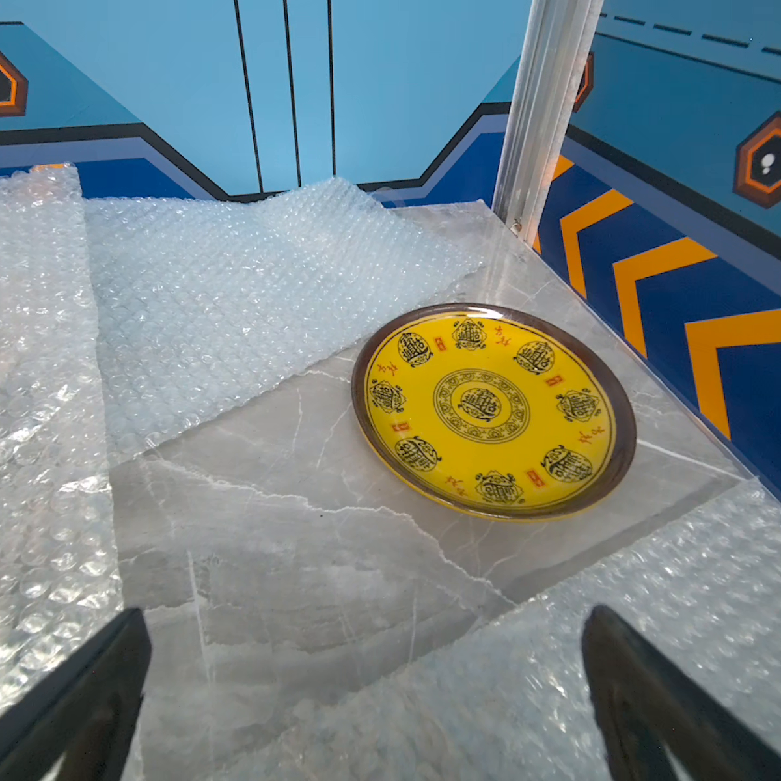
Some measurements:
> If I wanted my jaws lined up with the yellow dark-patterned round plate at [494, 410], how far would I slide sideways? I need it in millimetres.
73 mm to the right
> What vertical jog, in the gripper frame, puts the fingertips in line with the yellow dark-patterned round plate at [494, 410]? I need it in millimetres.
39 mm down
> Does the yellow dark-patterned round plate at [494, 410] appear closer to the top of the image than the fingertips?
yes
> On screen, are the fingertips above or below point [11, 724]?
above
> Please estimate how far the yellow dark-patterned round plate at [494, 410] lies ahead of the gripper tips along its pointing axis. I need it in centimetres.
~16.0 cm
